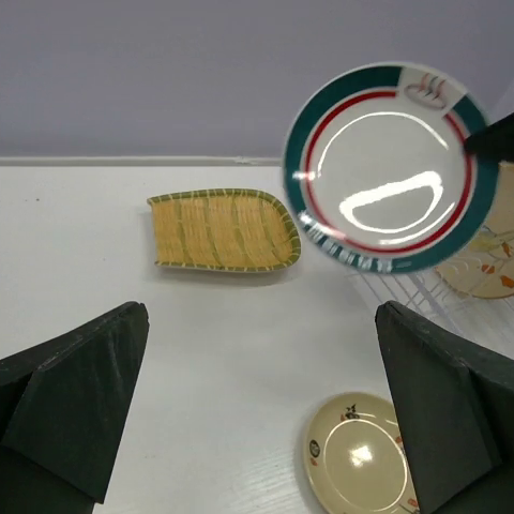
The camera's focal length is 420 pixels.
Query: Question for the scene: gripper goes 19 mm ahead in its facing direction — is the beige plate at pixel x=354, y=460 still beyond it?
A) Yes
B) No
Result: A
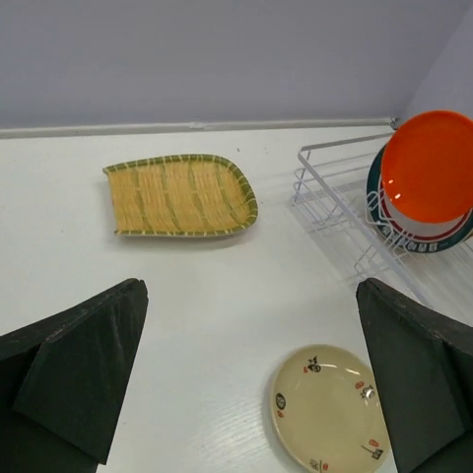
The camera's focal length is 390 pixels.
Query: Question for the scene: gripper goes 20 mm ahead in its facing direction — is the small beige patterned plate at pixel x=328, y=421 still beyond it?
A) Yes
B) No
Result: A
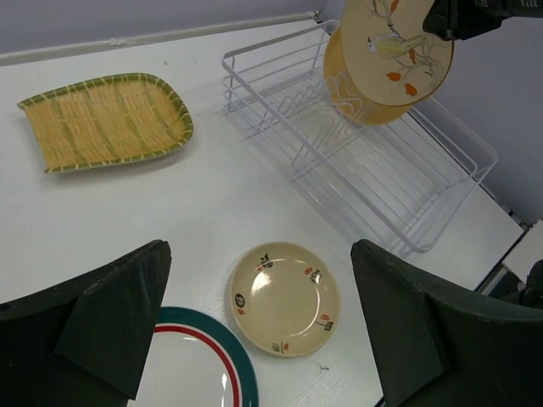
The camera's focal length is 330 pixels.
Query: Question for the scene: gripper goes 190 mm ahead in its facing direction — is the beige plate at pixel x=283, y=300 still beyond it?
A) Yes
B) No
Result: B
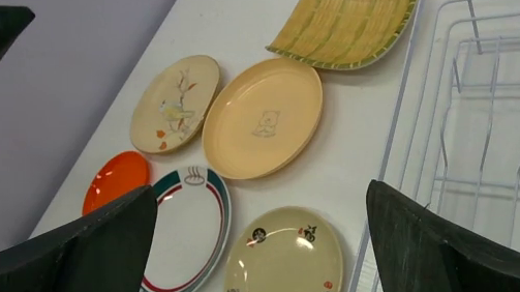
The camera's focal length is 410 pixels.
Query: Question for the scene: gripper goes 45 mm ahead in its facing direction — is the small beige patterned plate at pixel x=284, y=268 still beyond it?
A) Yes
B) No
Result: A
